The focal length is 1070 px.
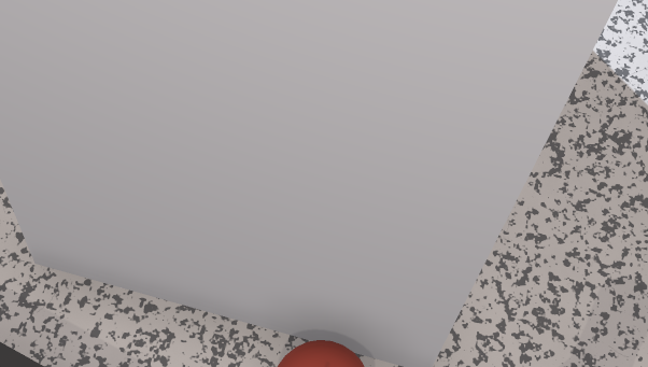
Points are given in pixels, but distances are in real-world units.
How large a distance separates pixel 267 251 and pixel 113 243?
0.368 ft

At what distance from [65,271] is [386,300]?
23.9 cm

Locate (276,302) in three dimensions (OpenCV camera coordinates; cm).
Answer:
(-3.1, 7.6, 68.5)

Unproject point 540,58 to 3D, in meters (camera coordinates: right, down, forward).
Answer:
(0.081, -0.047, 0.403)

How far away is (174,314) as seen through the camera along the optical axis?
0.730 metres

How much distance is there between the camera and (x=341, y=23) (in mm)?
415

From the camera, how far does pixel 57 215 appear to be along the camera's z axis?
2.148ft

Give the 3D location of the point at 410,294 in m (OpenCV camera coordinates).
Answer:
(0.050, 0.064, 0.619)

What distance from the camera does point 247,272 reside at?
0.655 meters

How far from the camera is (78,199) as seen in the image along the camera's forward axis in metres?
0.625

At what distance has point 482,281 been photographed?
2.487 feet

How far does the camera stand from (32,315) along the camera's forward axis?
722mm

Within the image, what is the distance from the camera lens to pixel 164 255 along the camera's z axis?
0.665 meters

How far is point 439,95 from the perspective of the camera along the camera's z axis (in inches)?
17.33
